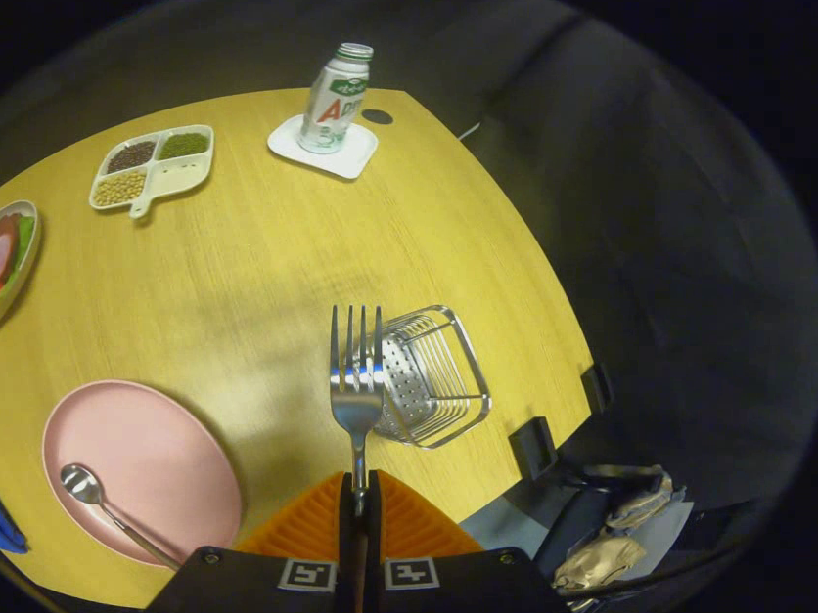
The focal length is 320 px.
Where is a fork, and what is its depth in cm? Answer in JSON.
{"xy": [368, 410], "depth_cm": 14.6}
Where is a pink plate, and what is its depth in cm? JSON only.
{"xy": [119, 429], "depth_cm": 21.0}
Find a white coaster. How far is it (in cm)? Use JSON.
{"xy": [341, 163], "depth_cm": 36.4}
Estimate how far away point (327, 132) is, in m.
0.319
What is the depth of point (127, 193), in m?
0.253
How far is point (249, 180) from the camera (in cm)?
32.3
